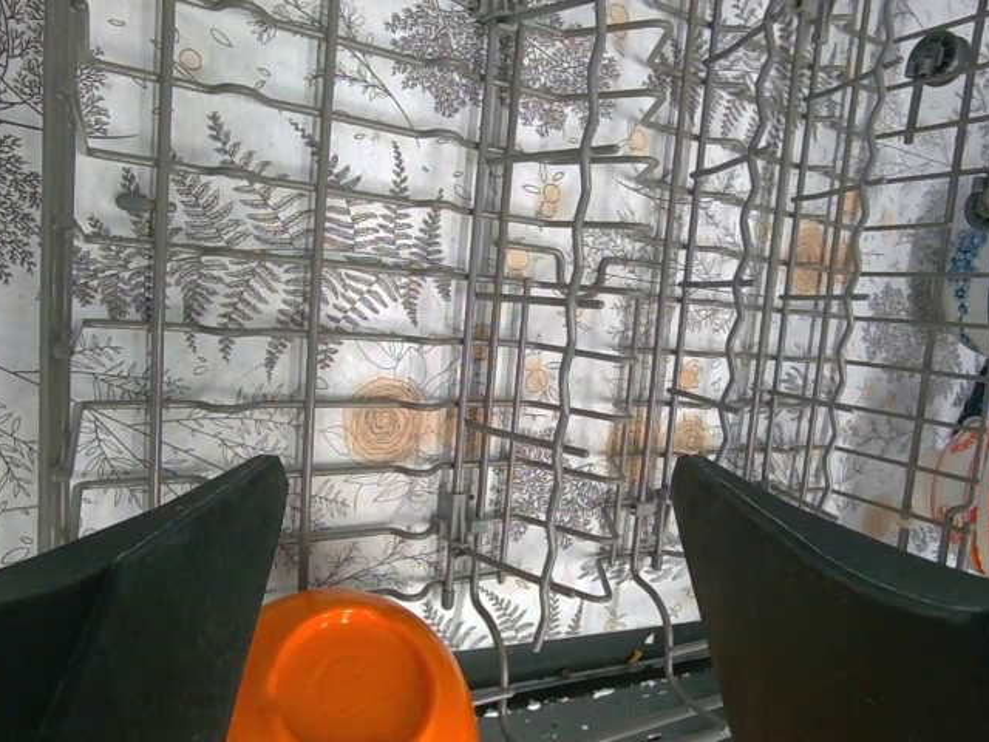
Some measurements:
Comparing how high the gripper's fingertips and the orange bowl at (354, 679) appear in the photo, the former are higher.
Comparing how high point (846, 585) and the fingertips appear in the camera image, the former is lower.
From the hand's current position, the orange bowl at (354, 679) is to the left.
